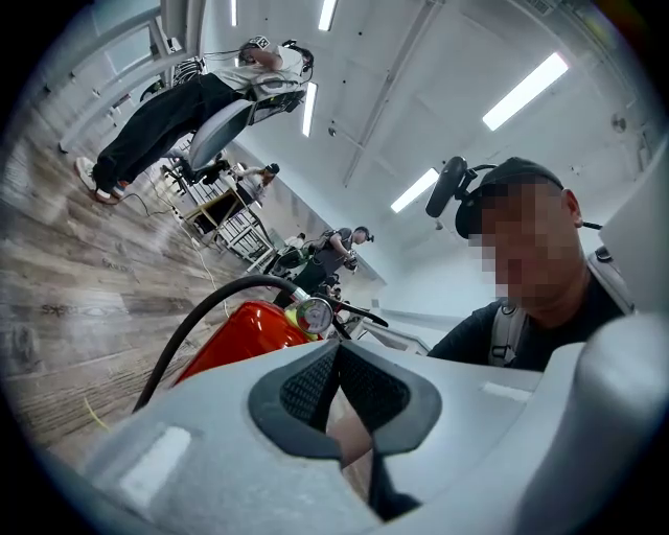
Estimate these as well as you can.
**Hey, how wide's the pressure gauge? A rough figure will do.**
4 cm

